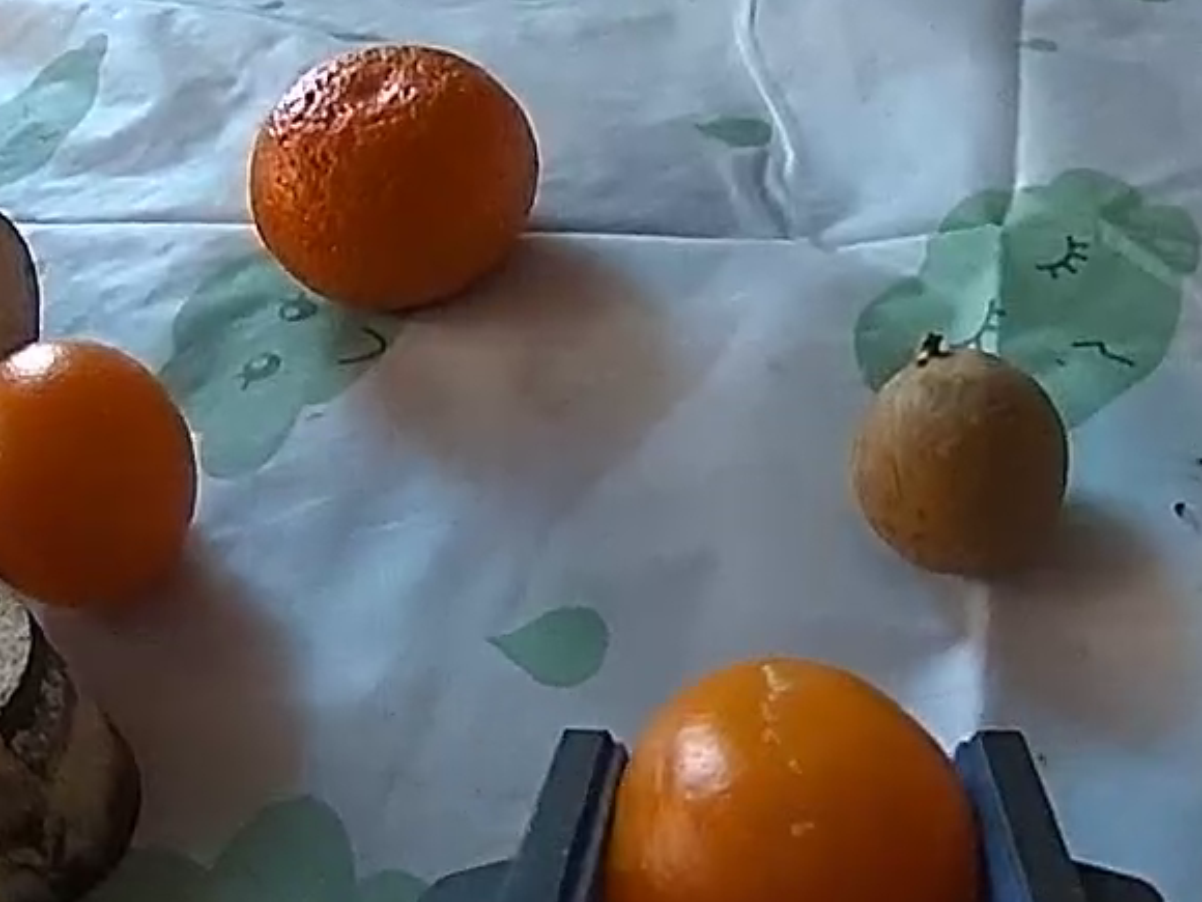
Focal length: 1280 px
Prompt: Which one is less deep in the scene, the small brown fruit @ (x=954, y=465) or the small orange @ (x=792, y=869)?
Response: The small orange

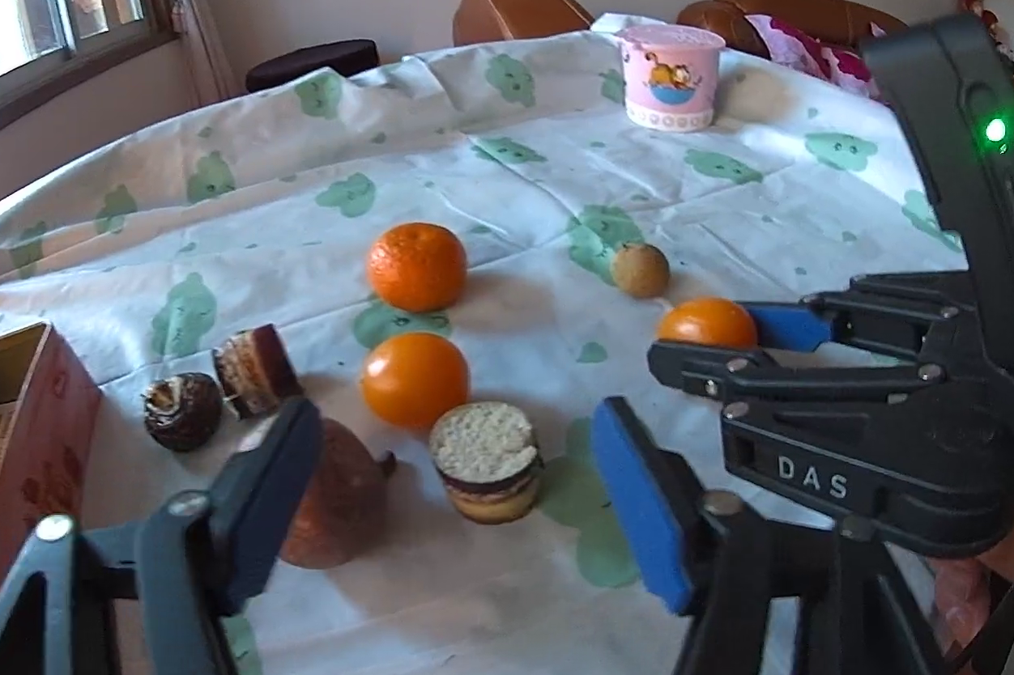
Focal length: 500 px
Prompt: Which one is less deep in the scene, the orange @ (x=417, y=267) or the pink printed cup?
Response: The orange

